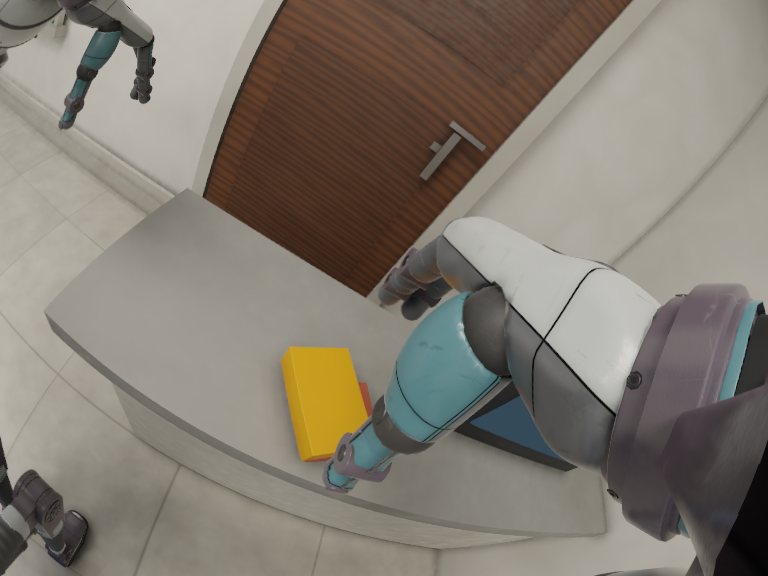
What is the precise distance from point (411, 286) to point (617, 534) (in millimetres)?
1095

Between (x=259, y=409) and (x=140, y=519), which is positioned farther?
(x=140, y=519)

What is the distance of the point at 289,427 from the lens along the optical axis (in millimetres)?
419

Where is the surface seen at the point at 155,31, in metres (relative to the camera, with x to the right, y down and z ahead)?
(-1.021, -1.146, 0.835)

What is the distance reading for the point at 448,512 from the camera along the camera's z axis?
1.496 ft

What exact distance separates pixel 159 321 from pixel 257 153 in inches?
37.64

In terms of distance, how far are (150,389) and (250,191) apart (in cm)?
109.5

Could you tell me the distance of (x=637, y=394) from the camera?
4.8 centimetres

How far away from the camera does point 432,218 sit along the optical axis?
1.210 metres

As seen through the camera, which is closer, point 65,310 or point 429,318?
point 429,318

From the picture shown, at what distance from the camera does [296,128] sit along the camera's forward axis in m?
1.050

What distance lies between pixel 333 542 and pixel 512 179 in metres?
1.585

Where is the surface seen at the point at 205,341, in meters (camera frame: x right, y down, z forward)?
(-0.266, 0.080, 0.423)

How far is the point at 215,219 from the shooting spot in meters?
0.575

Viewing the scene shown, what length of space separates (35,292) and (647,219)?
2696 millimetres

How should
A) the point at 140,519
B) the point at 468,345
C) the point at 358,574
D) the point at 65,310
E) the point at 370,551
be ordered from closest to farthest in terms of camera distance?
the point at 468,345, the point at 65,310, the point at 140,519, the point at 358,574, the point at 370,551

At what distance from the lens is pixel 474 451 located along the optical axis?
22.83 inches

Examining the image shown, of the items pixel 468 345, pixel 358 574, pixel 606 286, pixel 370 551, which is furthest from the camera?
pixel 370 551

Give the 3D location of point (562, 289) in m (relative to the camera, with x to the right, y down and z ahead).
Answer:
(0.047, 0.000, 0.076)

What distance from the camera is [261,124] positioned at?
3.447 ft

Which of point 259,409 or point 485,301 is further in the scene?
point 259,409

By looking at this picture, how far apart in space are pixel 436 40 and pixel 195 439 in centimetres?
127.8

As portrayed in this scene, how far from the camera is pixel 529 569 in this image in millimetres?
742
